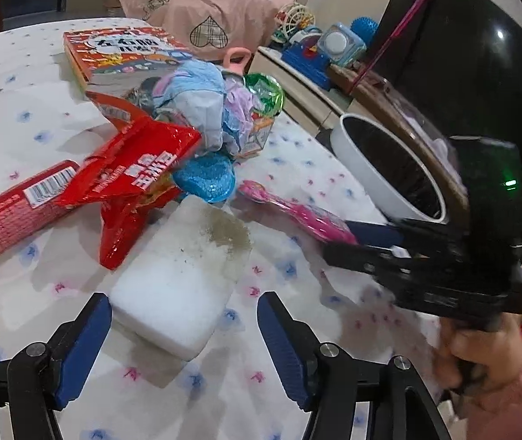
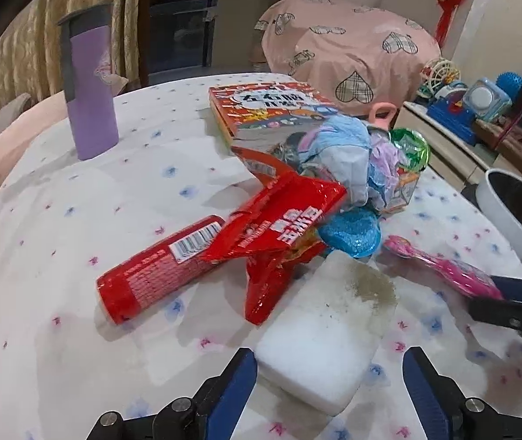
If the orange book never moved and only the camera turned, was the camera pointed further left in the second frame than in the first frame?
yes

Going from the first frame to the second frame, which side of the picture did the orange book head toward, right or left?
right

